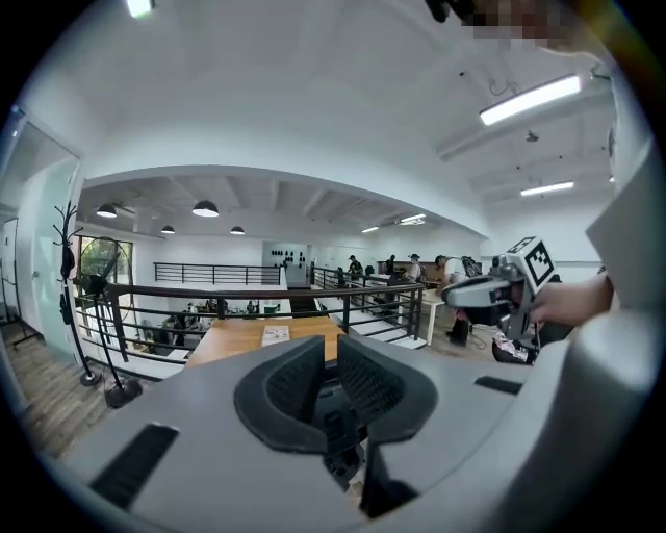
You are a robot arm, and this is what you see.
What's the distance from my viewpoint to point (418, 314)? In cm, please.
219.7 centimetres
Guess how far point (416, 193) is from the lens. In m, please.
2.094 metres
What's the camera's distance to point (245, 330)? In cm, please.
103.8 centimetres
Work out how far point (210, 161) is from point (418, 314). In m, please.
3.267 metres
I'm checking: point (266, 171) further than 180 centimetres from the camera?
no
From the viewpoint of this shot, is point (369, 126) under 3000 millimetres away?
yes
